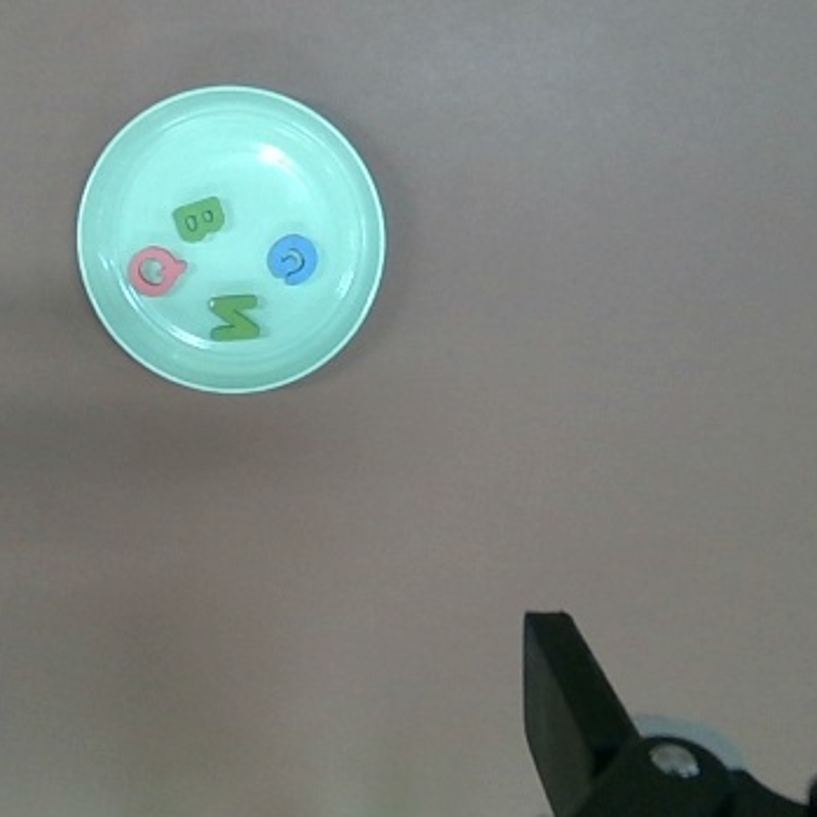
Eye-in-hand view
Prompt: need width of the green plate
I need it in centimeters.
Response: 19.7

